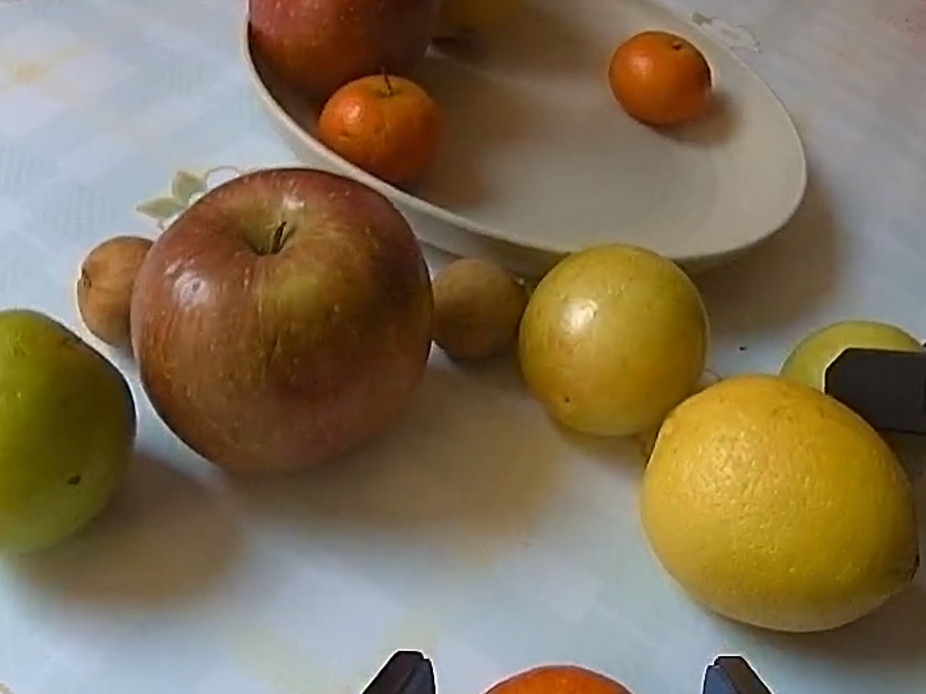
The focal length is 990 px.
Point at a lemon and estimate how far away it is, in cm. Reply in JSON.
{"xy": [774, 507], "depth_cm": 19.4}
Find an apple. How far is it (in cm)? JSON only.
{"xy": [280, 301], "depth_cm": 17.3}
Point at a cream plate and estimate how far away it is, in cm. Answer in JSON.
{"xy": [542, 171], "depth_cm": 31.1}
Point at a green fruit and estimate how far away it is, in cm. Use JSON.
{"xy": [18, 430], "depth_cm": 15.6}
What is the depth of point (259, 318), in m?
0.17
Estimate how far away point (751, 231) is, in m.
0.29
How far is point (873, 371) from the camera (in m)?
0.22
